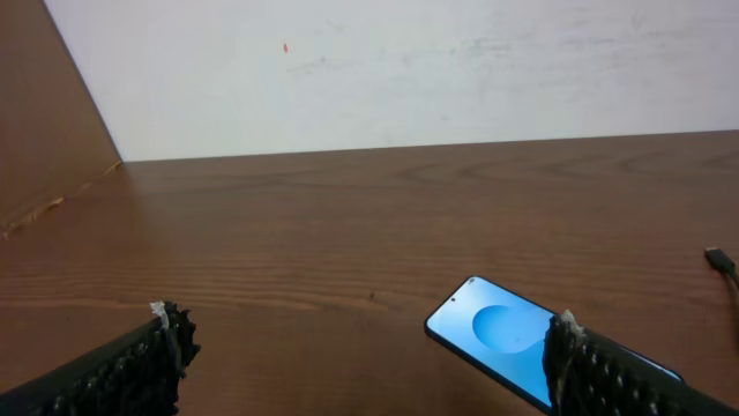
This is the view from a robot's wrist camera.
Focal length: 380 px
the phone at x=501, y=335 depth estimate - 28 cm.
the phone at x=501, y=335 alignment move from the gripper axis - Right 10 cm, down 13 cm.
